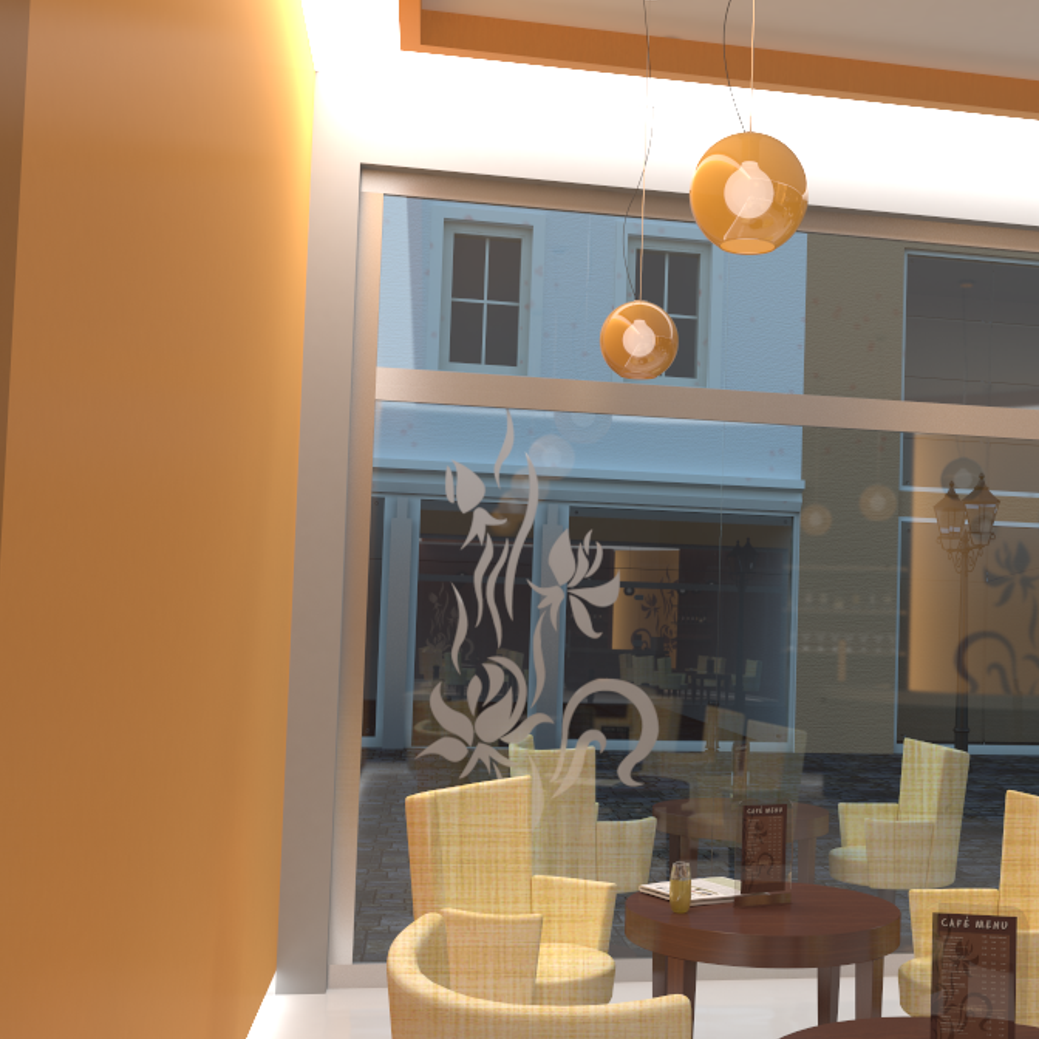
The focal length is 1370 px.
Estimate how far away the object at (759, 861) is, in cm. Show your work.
Opposite edges: (763, 804), (762, 906)
Real span ≈ 32.3 cm
Span in the image = √((763 - 762)² + (906 - 804)²) = 102 px
Distance from the camera = focal length × real span / span in the image = 1370 × 32.3 / 102 = 433.8 cm
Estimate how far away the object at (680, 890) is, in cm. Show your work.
Opposite edges: (681, 860), (681, 914)
Real span ≈ 16.5 cm
Span in the image = 914 - 860 = 54 px
Distance from the camera = focal length × real span / span in the image = 1370 × 16.5 / 54 = 418.6 cm
